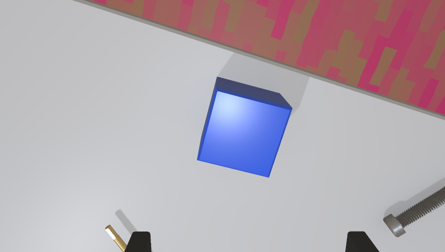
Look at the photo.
the block at 243,128 depth estimate = 17.7 cm.
the bolt at 414,212–the block at 243,128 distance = 15.0 cm.
camera range to the bolt at 414,212 = 23.1 cm.
more remote of the spot at pixel 249,24 and the spot at pixel 133,66 = The spot at pixel 249,24.
